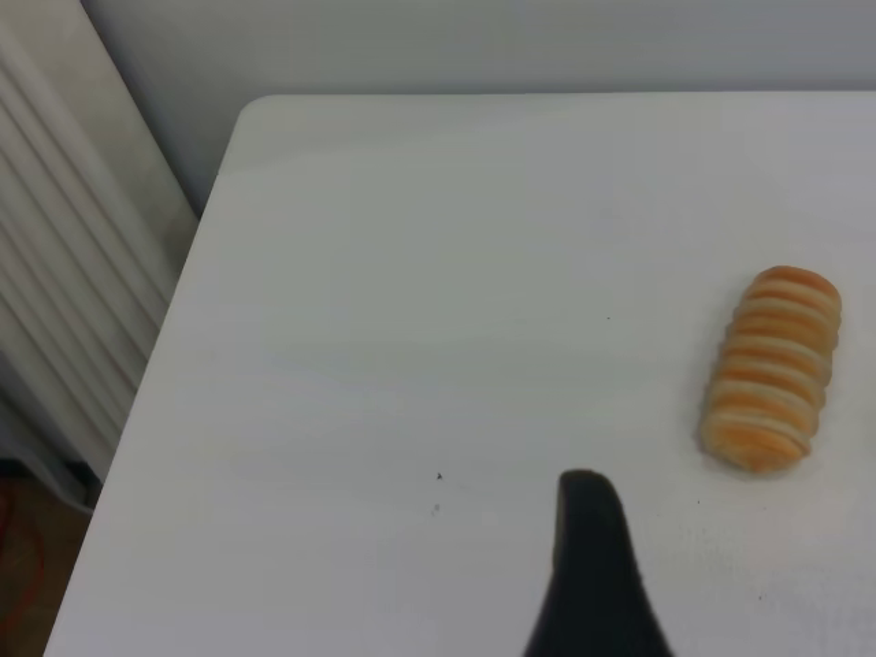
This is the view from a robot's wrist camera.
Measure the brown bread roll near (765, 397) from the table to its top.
4.0 centimetres.
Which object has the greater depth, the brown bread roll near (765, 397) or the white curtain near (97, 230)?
The white curtain.
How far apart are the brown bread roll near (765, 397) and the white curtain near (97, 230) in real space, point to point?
57.8 centimetres.
